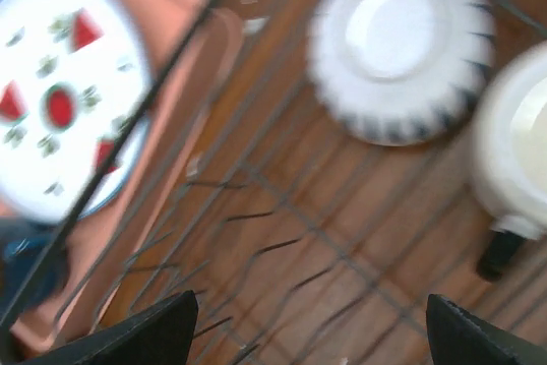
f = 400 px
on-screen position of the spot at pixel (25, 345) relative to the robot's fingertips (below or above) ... below
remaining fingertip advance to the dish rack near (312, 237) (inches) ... 5.0
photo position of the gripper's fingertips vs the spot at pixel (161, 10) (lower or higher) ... lower
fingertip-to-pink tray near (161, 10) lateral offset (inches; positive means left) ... +5.1
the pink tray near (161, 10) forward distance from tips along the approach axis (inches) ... 10.6
